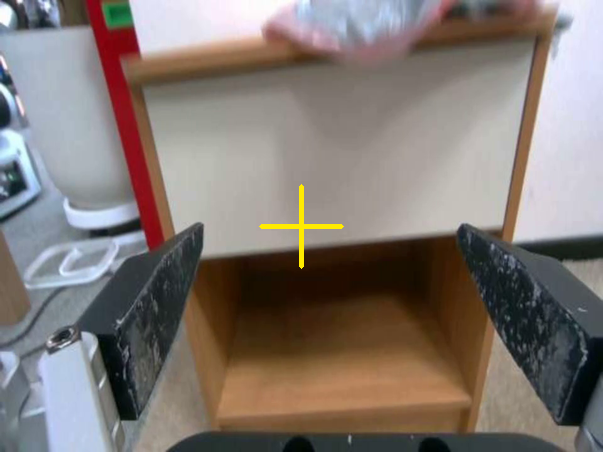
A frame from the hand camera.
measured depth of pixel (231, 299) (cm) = 55
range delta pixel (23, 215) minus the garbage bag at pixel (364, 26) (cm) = 105
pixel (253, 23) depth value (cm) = 57
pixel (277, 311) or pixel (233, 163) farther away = pixel (277, 311)
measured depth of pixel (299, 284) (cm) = 64
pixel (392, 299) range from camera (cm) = 59
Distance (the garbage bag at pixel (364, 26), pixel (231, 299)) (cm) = 42
